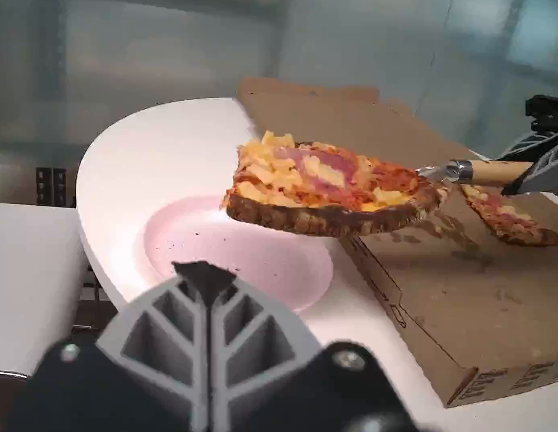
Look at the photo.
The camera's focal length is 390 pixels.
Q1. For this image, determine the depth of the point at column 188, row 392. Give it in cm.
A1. The point at column 188, row 392 sits about 7.0 cm away.

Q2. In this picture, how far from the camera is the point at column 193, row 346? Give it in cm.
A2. About 8.4 cm.

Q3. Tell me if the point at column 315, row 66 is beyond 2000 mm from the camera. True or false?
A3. false

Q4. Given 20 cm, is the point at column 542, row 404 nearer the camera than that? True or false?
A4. false

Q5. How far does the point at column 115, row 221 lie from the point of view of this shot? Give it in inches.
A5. I'd say 15.6 in.

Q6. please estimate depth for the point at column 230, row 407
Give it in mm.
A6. Roughly 68 mm.

